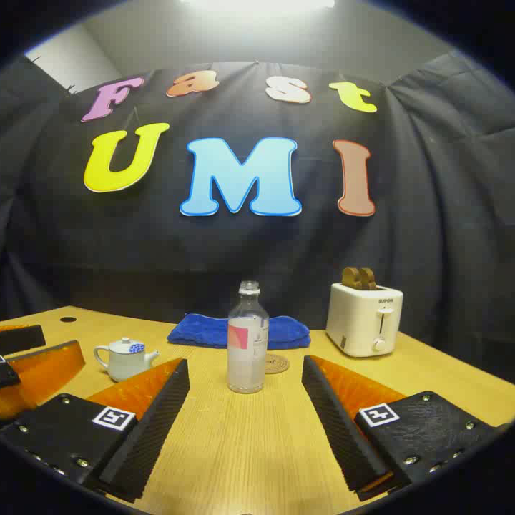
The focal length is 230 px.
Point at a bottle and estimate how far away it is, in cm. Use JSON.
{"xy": [246, 340], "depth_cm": 29.5}
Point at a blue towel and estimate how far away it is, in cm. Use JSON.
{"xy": [202, 331], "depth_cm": 53.5}
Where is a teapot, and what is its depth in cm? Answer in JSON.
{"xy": [129, 362], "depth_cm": 28.0}
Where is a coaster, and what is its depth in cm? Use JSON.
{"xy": [275, 362], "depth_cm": 42.3}
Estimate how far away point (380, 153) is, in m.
0.67
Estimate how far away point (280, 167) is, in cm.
65.4
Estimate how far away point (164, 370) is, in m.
0.12
